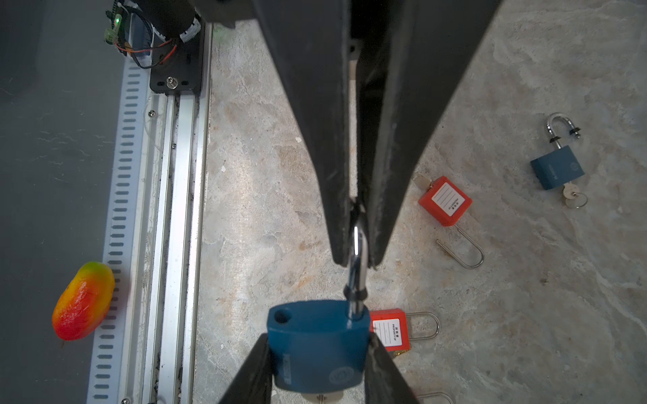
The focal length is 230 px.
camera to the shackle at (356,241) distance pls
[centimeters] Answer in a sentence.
Measured from the camera, the shackle at (356,241) is 7.2 cm away.

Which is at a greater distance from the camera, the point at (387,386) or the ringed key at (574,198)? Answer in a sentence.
Of the point at (387,386) and the ringed key at (574,198), the camera is farther from the ringed key at (574,198).

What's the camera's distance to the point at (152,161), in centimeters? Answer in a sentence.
In camera coordinates, the point at (152,161) has a depth of 31.8 cm.

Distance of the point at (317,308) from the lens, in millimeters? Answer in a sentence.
Along the camera's viewing axis, the point at (317,308) is 81 mm out.

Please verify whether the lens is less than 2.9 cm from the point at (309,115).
nope

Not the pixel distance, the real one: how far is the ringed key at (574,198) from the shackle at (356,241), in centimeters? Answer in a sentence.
The shackle at (356,241) lies at a distance from the ringed key at (574,198) of about 37.3 cm.

